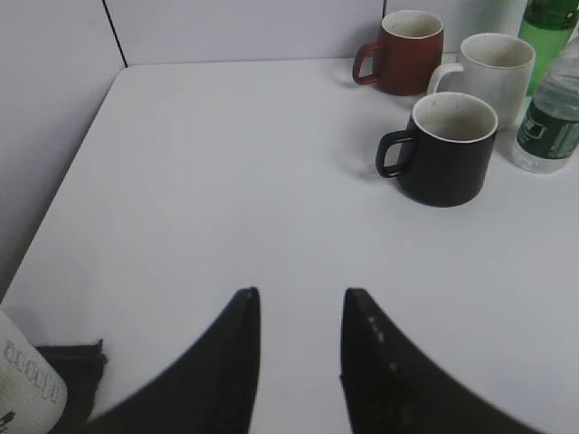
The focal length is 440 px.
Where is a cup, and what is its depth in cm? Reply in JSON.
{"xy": [439, 158], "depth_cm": 41.7}
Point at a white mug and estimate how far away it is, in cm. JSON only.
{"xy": [491, 70], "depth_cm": 49.5}
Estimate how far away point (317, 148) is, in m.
0.533
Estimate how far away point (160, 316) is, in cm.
38.6
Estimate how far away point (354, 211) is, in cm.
45.9
